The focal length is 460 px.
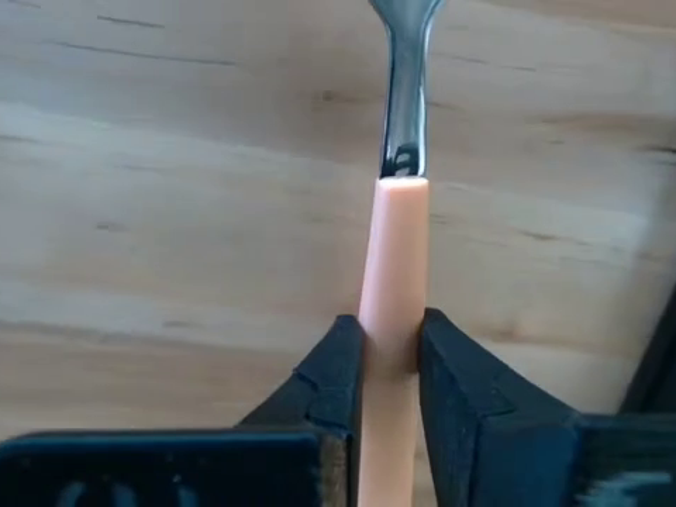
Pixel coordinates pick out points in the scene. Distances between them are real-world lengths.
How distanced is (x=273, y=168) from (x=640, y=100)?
0.099 m

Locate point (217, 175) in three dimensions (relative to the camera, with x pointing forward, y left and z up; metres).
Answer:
(0.118, 0.031, 0.020)

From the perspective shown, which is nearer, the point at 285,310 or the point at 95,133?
the point at 95,133

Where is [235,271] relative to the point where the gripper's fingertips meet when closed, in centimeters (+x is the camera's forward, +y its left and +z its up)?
(1.9, 4.0, 1.4)

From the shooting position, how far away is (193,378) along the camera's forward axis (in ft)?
0.454

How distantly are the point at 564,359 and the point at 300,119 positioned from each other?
111 millimetres

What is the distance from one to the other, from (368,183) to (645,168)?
79 mm

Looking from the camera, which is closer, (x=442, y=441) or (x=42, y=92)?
(x=442, y=441)

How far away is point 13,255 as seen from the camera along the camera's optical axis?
0.398 feet

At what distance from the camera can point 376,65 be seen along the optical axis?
0.112 m

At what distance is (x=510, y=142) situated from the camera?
0.121 m

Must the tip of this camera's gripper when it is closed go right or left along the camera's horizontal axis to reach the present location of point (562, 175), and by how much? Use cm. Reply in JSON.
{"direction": "right", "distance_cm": 5.1}

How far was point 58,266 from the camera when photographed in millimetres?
123

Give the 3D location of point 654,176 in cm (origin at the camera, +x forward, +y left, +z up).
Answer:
(12.8, -9.0, 2.2)

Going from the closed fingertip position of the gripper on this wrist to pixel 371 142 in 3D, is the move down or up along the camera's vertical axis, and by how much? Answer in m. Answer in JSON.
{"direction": "up", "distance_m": 0.048}

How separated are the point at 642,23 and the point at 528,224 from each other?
0.057 meters

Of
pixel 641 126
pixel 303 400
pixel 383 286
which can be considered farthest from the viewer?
pixel 641 126

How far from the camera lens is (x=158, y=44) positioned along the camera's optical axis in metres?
0.107

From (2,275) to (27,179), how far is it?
29 millimetres

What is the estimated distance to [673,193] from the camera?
130 mm

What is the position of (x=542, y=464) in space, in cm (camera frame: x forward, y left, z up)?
(4.6, -2.1, -2.2)

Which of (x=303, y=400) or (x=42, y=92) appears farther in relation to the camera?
(x=42, y=92)

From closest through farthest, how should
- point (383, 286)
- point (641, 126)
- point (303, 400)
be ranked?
point (303, 400) → point (383, 286) → point (641, 126)

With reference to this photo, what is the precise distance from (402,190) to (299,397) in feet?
0.171

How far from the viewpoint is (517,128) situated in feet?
0.394

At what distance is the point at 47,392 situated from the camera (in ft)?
0.446

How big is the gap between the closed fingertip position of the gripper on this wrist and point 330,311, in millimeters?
29
